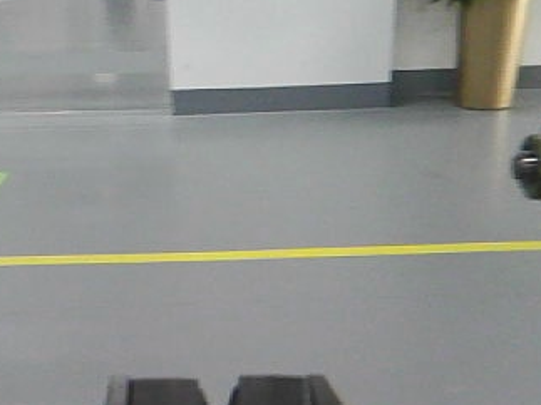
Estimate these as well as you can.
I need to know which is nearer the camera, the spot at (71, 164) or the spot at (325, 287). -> spot at (325, 287)
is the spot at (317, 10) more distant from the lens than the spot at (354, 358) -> Yes.
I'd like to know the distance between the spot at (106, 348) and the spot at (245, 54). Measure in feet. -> 6.3
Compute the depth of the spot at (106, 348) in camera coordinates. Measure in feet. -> 6.0
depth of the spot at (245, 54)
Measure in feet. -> 11.4
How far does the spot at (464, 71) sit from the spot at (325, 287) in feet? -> 5.8
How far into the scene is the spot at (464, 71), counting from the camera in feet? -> 11.6
